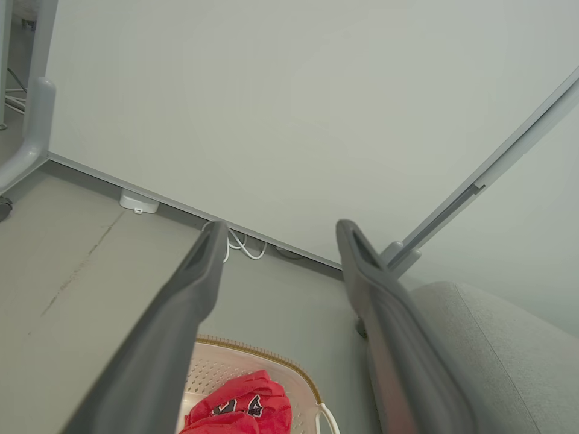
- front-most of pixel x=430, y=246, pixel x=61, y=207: pixel x=61, y=207
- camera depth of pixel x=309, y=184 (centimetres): 74.7
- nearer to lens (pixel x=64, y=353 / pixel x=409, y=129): pixel x=64, y=353
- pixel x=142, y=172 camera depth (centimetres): 70.0
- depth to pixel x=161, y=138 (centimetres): 65.2
